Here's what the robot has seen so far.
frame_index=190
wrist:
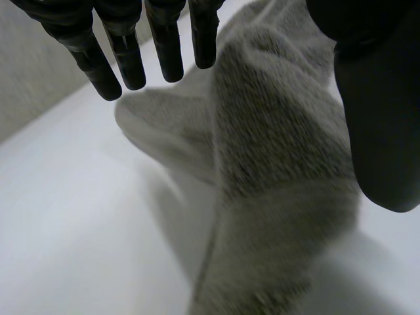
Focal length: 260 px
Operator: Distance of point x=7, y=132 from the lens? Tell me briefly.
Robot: Roughly 24.4 inches.
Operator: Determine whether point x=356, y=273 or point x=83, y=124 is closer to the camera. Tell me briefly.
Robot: Point x=356, y=273, it seems.
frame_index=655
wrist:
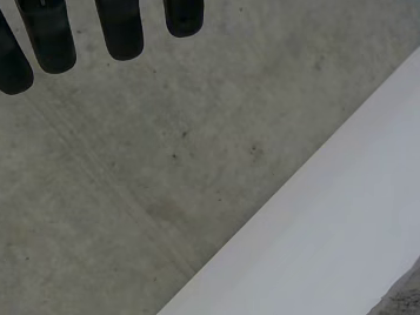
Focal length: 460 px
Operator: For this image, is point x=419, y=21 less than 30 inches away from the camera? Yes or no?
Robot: No.
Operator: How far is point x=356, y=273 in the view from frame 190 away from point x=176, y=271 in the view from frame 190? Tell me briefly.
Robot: Roughly 5.3 inches in a straight line.
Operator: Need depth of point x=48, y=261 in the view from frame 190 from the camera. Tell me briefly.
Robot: Roughly 10.1 inches.
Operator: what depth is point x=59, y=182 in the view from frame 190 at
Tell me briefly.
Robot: Estimated at 13.4 inches.
